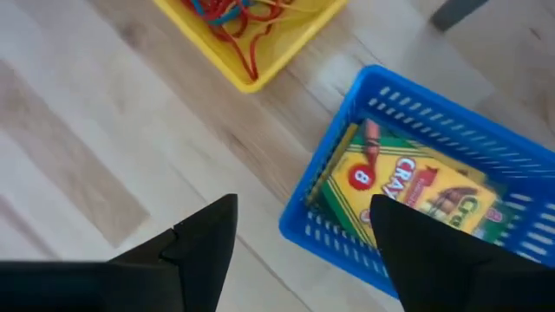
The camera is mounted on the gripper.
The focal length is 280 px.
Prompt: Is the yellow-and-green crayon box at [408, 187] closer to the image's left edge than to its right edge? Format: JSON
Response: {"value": "no"}

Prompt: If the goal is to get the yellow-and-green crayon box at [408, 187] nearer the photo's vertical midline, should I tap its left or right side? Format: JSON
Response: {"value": "right"}

